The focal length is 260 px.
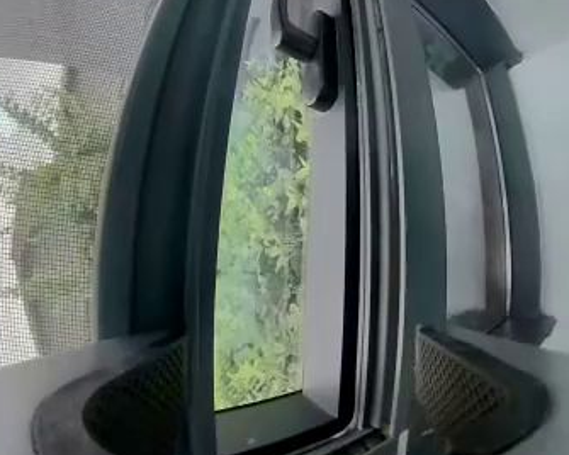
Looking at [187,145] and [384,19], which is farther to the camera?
[384,19]

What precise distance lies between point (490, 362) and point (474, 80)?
2.863ft

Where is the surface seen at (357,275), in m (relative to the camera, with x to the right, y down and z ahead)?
(0.051, 0.035, 0.174)

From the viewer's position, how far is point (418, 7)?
0.416 meters

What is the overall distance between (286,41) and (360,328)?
239 millimetres

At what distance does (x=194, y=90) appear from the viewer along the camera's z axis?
9.3 centimetres

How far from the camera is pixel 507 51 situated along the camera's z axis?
1.533 ft

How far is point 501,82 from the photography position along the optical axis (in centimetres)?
52.2

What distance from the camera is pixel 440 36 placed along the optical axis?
1.551 ft

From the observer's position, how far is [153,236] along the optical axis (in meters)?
0.085

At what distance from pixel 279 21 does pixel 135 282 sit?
0.761 ft

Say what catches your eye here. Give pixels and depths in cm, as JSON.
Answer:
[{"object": "bar", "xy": [355, 196], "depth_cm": 18.3}]

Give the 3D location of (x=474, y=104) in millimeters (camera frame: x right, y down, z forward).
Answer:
(547, -351, 575)

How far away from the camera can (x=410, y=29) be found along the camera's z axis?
0.206 metres

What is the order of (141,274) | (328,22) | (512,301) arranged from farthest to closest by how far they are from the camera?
(512,301) > (328,22) > (141,274)

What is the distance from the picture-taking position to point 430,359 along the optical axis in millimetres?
67

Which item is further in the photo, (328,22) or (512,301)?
(512,301)

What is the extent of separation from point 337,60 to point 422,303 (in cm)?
21.7
